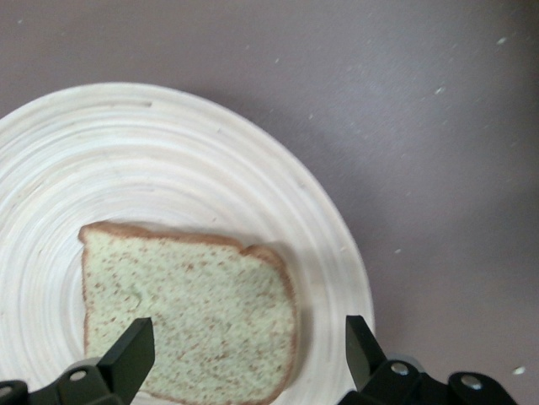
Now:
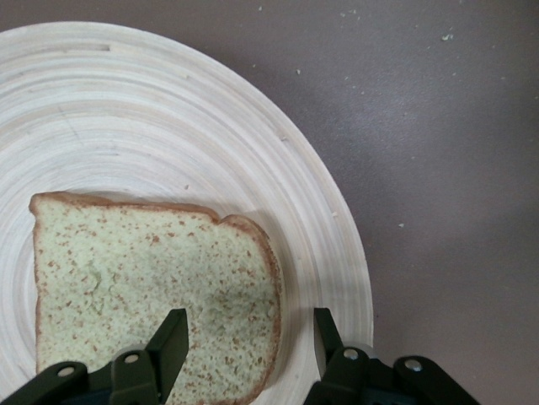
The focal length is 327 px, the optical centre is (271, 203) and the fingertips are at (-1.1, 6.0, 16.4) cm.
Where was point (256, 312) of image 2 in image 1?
[276, 328]
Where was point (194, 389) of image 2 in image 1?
[222, 391]
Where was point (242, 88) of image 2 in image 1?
[267, 142]
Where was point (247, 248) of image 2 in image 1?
[270, 276]
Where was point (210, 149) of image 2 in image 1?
[236, 189]
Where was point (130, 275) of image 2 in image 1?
[167, 296]
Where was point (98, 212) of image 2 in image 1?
[140, 242]
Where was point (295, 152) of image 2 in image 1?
[311, 196]
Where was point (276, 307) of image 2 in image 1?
[294, 325]
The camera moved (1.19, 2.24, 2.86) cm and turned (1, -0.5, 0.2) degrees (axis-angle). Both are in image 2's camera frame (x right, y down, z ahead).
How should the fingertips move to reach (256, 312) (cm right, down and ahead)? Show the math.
Same point in image 1: (276, 328)
Lens distortion: small
Corrected for the turn = (276, 328) rotated by (-1, 0.5, -0.2) degrees = (279, 335)
Parallax in x = 279 - 256 = 23 px
Pixels from centre = 279 - 271 = 8 px
Depth = (focal length * move right - pixels from centre * move ahead) / parallax = (327 * 1.19 - 8 * 2.86) / 23 = (389.13 - 22.88) / 23 = 366.25 / 23 = 15.9 cm
Right of the camera = (x - centre x) * depth / focal length = (256 - 271) * 15.9 / 327 = -0.7 cm
Down from the camera = (y - centre y) * depth / focal length = (312 - 203) * 15.9 / 327 = 5.3 cm
Offset = (right, down, depth) - fingertips = (-0.7, 5.3, 15.9) - (-1.1, 6.0, 16.4) = (0.4, -0.7, -0.5) cm
Between the fingers? yes
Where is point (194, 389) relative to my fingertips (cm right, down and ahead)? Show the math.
Same point in image 1: (222, 391)
Lens distortion: small
Corrected for the turn = (222, 391) rotated by (-1, 0.5, -0.2) degrees = (225, 399)
Parallax in x = 225 - 194 = 31 px
Pixels from centre = 225 - 271 = -46 px
Depth = (focal length * move right - pixels from centre * move ahead) / parallax = (327 * 1.19 - (-46) * 2.86) / 31 = (389.13 - (-131.56)) / 31 = 520.69 / 31 = 16.8 cm
Right of the camera = (x - centre x) * depth / focal length = (194 - 271) * 16.8 / 327 = -4.0 cm
Down from the camera = (y - centre y) * depth / focal length = (389 - 203) * 16.8 / 327 = 9.6 cm
Offset = (right, down, depth) - fingertips = (-4.0, 9.6, 16.8) - (-1.1, 6.0, 16.4) = (-2.9, 3.6, 0.4) cm
Between the fingers? no
